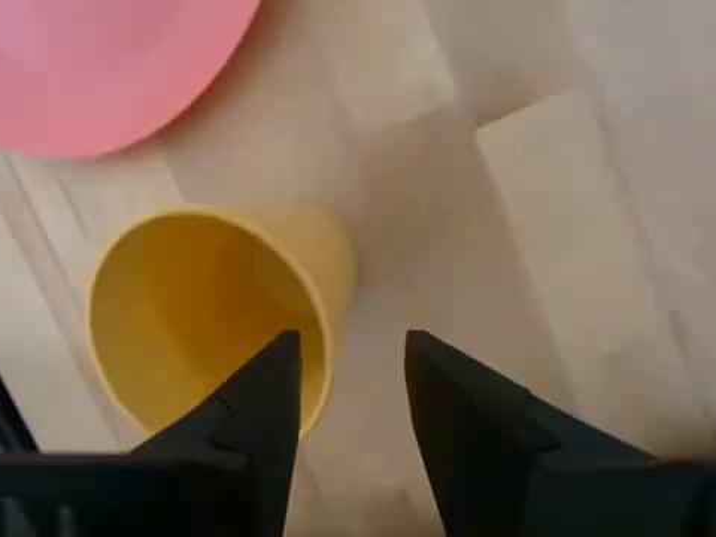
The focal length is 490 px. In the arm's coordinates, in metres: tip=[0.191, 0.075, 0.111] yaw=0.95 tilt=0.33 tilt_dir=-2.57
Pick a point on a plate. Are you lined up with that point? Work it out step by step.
Plate: at (63, 75)
Spot straight below the gripper: (410, 257)
Offset right in the image: about -0.174 m
Offset up in the image: about 0.081 m
Image right, in the arm's axes = (cos(yaw), sin(yaw)) = (cos(0.95), sin(0.95)) = (0.582, 0.813)
Image up, in the arm's axes = (-sin(yaw), cos(yaw)) = (-0.813, 0.582)
Move = offset right * image right + offset up * image up = -0.174 * (0.582, 0.813) + 0.081 * (-0.813, 0.582) = (-0.167, -0.094) m
Goal = tip + move = (0.191, 0.075) + (-0.167, -0.094) = (0.024, -0.019) m
Distance to move = sqrt((-0.167)^2 + (-0.094)^2) = 0.192 m
Lined up (within 0.02 m)? 0.192 >= 0.02, so no
